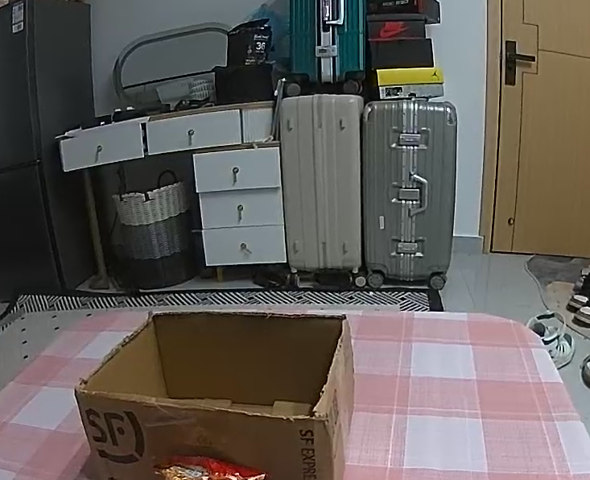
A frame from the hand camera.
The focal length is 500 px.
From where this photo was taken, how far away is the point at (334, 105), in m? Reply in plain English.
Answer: Maybe 2.09 m.
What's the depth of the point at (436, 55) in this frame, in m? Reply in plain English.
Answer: The point at (436, 55) sits about 2.43 m away.
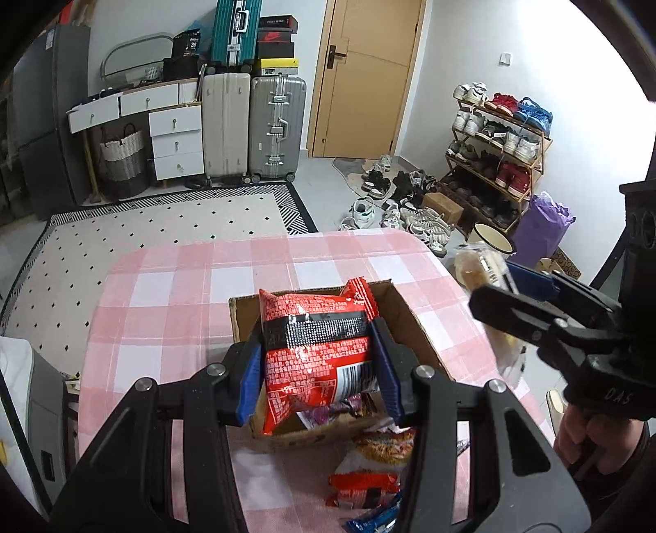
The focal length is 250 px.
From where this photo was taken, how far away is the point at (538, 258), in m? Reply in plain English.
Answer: Maybe 1.15 m.
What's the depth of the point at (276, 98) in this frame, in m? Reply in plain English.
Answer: The point at (276, 98) sits about 1.53 m away.
